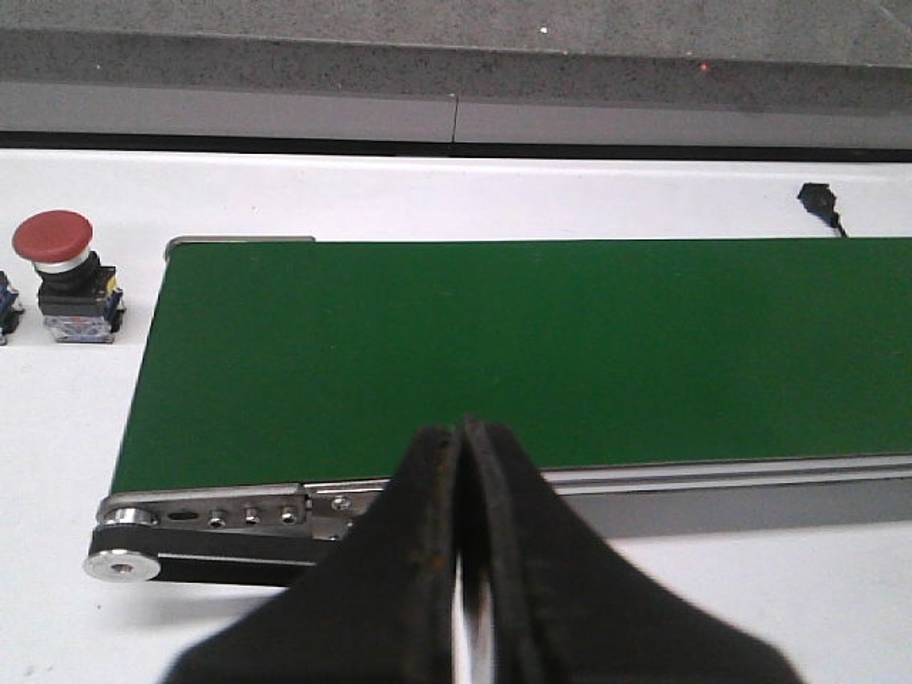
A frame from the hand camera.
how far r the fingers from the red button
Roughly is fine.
Approx. 34 cm.
